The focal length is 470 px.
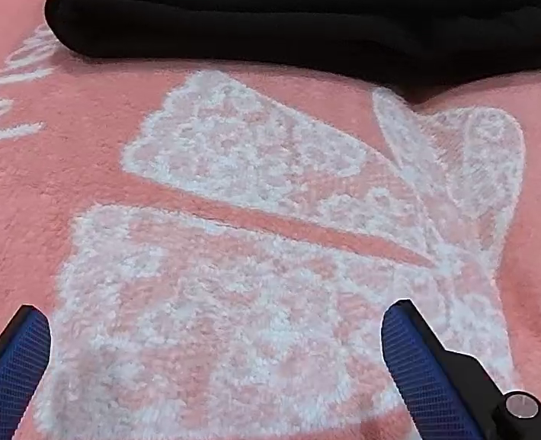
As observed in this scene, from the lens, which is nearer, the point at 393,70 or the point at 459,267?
the point at 459,267

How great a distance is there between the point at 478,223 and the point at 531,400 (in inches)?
6.24

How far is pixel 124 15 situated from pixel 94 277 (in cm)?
13.8

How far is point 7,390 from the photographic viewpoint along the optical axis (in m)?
0.082

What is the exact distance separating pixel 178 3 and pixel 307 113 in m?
0.087

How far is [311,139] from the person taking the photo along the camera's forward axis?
214 millimetres

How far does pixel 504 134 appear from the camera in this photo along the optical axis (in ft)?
0.817

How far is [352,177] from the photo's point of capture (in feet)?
0.671

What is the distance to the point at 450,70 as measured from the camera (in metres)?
0.277

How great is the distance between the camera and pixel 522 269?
198 millimetres

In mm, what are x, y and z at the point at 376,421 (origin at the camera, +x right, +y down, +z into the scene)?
(32, 59, 128)

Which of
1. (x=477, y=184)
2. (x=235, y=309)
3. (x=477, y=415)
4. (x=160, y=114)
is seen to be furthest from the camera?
(x=477, y=184)

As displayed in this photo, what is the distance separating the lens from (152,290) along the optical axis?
149 millimetres

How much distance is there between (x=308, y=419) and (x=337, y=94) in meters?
0.174

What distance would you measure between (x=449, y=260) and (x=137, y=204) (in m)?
0.131

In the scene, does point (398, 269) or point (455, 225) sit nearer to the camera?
point (398, 269)

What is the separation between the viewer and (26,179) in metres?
0.172

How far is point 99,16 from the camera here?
20.9cm

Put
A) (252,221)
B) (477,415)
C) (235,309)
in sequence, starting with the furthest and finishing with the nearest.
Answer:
1. (252,221)
2. (235,309)
3. (477,415)

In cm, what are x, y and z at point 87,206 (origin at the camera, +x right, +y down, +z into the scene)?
(-6.8, -0.5, 16.7)

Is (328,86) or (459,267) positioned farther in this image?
(328,86)

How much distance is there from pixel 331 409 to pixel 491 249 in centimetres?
12.5

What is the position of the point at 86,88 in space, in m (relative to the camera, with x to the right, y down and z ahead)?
(-0.090, -0.064, 0.212)
